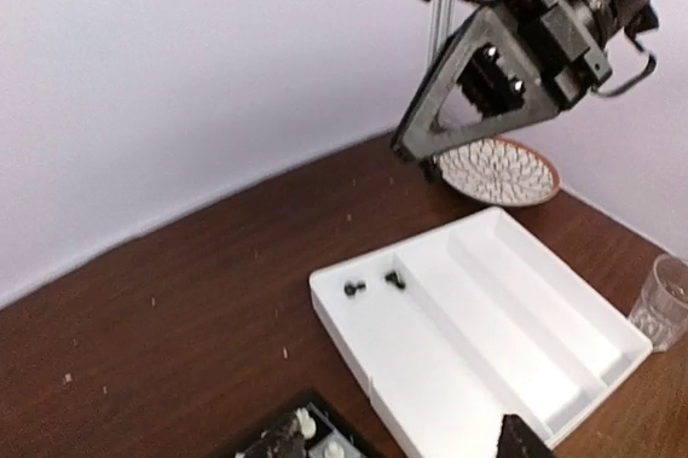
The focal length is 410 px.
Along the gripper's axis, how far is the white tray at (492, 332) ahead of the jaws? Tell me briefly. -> Roughly 272 millimeters ahead of the tips.
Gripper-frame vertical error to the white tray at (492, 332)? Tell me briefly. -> Move 190 millimeters down.
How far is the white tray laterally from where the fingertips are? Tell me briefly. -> It comes to 98 millimeters to the right.
